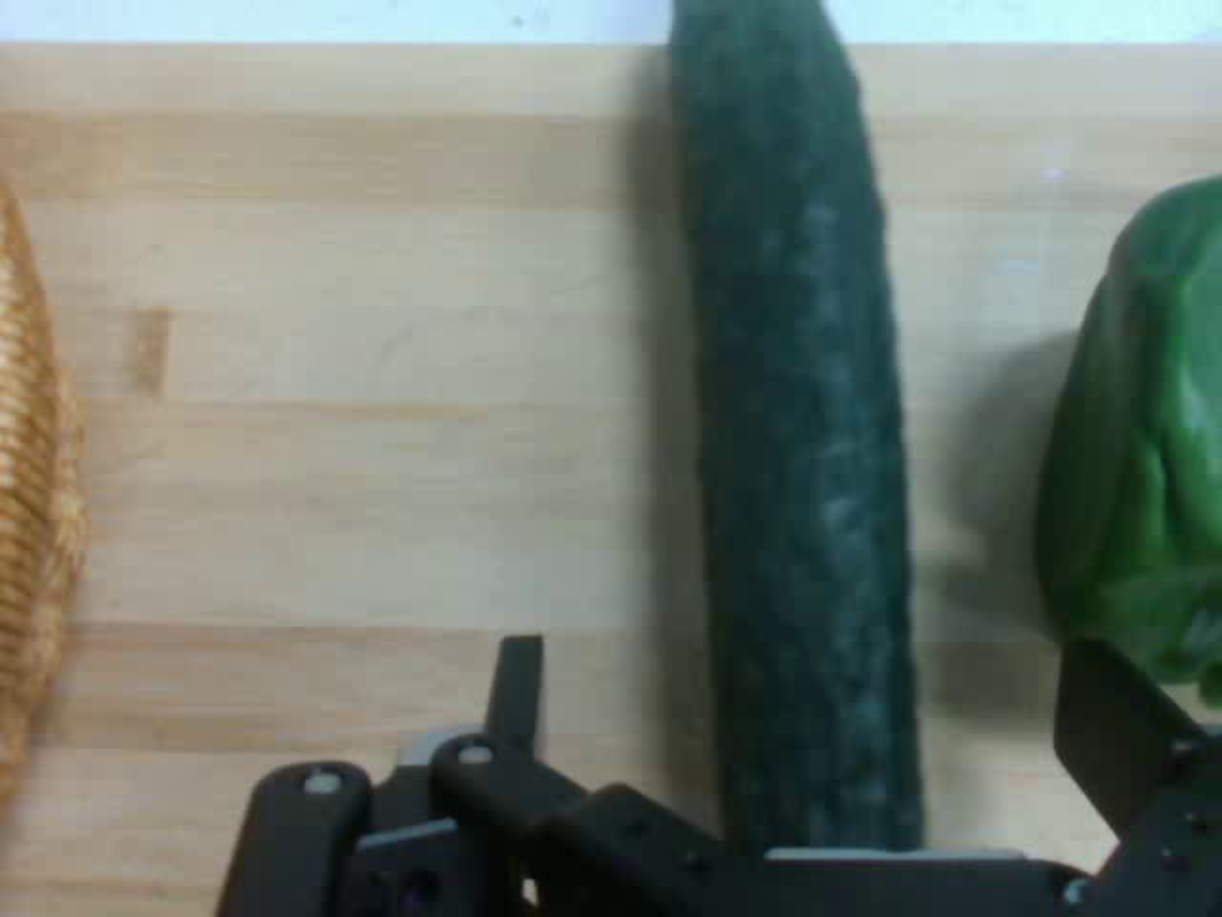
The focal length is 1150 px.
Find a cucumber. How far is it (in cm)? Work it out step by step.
Location: (783, 209)
Endpoints: (701, 431), (901, 417)
Span in pixels = sqrt((901 - 701)^2 + (431 - 417)^2) = 200 px
Real span ≈ 3.5 cm
Distance = focal length * real span / span in pixels = 1150 * 3.5 / 200 = 20.1 cm
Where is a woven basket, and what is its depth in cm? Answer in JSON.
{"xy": [44, 530], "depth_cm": 17.7}
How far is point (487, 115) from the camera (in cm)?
26.3
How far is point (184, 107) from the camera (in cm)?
26.7
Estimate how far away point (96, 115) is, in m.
0.267
